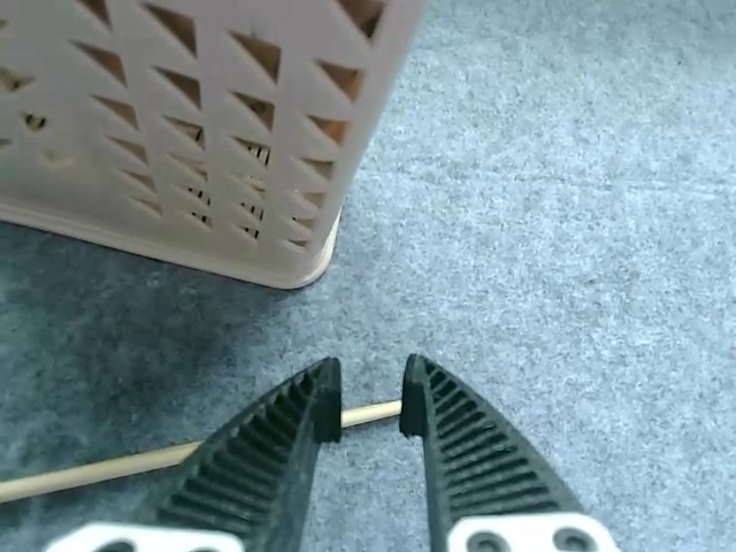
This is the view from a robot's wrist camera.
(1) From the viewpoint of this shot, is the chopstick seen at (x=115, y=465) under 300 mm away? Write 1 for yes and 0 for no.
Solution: 1
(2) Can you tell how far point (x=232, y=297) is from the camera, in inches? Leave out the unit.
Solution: 7.7
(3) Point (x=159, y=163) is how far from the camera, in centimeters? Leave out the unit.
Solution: 13.5
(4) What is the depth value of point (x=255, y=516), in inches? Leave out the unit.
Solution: 3.2
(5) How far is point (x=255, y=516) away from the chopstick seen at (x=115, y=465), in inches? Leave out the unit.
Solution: 4.0
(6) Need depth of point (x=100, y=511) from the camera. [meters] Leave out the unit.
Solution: 0.159
